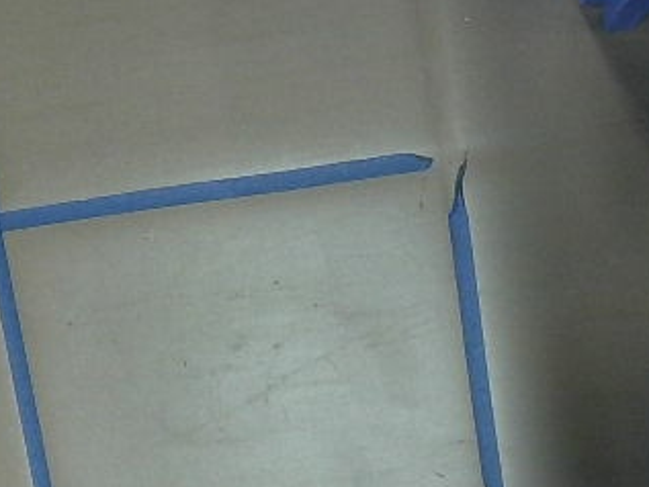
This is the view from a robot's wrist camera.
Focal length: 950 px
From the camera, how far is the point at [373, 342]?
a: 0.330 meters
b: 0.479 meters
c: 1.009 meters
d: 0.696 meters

b

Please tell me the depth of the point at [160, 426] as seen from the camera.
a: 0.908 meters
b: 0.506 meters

b

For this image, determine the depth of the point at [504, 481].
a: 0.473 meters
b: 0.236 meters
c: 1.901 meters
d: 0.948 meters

a

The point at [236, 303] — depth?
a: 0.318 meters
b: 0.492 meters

b

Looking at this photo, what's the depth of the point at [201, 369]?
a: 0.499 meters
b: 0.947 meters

a

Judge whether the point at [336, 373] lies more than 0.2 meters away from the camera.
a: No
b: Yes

b

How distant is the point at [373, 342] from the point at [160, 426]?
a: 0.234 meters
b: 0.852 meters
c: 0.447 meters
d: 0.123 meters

d

